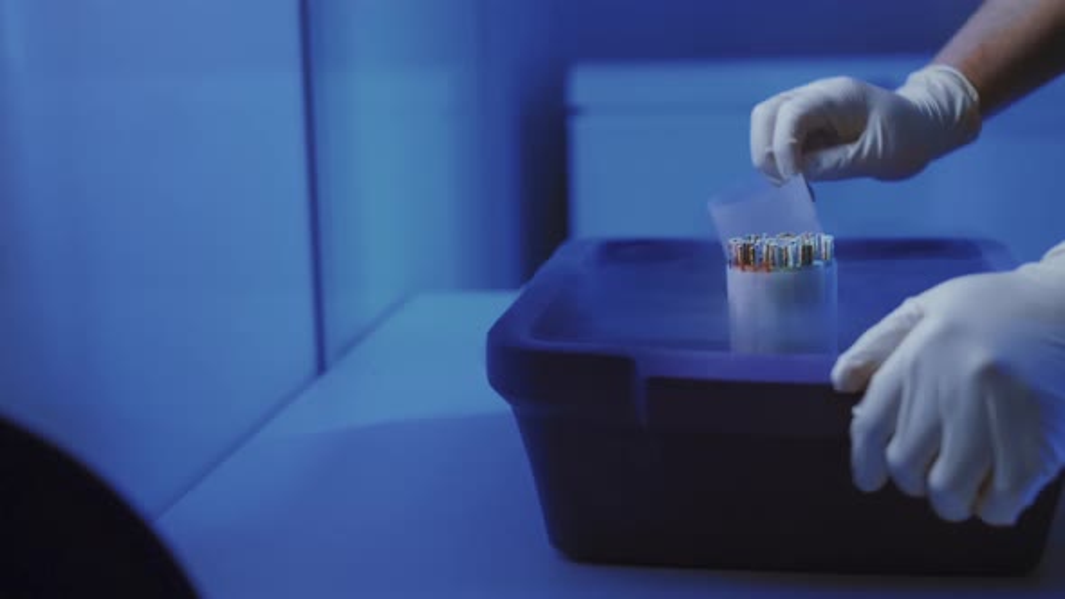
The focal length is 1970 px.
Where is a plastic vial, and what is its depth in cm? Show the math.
Location: (782, 293)
Endpoints: (778, 235), (786, 352)
Apparent size = sqrt((786 - 778)^2 + (352 - 235)^2) = 117 px
True size ≈ 7.1 cm
Distance from the camera = focal length * true size / apparent size = 1970 * 7.1 / 117 = 119.5 cm
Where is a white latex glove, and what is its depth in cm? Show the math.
Location: (863, 127)
Endpoints: (751, 143), (979, 110)
Apparent size = sqrt((979 - 751)^2 + (143 - 110)^2) = 230 px
True size ≈ 16.5 cm
Distance from the camera = focal length * true size / apparent size = 1970 * 16.5 / 230 = 141.3 cm
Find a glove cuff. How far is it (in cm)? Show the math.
Location: (946, 103)
Endpoints: (921, 69), (972, 141)
Apparent size = sqrt((972 - 921)^2 + (141 - 69)^2) = 88 px
True size ≈ 6.6 cm
Distance from the camera = focal length * true size / apparent size = 1970 * 6.6 / 88 = 147.8 cm
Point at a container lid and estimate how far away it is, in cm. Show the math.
Location: (690, 311)
Endpoints: (488, 343), (1011, 264)
Apparent size = sqrt((1011 - 488)^2 + (343 - 264)^2) = 529 px
True size ≈ 34.7 cm
Distance from the camera = focal length * true size / apparent size = 1970 * 34.7 / 529 = 129.2 cm
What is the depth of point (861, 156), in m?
1.399
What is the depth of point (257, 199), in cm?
142.8
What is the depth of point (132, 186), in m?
1.199
